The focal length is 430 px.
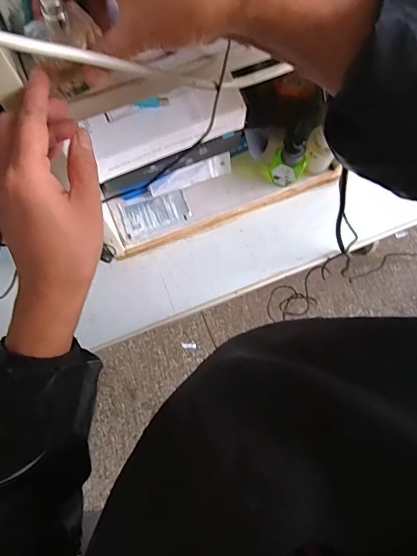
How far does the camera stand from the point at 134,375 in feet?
4.407

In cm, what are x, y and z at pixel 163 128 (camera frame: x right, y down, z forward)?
(-5.4, -18.1, 52.0)

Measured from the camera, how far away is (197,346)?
1358 millimetres

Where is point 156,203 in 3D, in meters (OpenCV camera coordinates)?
(-0.080, -0.113, 0.657)

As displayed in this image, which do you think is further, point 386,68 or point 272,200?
point 272,200

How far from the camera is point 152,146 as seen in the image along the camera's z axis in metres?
0.527

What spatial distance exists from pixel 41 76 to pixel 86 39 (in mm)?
38

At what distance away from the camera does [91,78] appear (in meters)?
0.281

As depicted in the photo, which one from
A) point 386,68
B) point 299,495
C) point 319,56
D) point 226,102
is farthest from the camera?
point 226,102

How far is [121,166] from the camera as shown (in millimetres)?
528

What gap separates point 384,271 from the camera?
56.23 inches

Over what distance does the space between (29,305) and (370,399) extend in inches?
8.23

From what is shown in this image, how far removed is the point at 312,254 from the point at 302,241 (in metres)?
0.025

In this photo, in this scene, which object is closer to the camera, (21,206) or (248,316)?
(21,206)

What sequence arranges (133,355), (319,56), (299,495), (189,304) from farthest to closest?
(133,355)
(189,304)
(319,56)
(299,495)

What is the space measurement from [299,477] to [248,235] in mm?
502

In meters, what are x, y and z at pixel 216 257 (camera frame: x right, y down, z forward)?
(0.012, -0.032, 0.665)

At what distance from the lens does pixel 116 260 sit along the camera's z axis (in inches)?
25.71

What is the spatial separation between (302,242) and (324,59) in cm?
44.0

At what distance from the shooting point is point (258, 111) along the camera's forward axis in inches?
25.02

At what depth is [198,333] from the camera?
1363 millimetres

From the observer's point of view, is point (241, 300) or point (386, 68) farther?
point (241, 300)
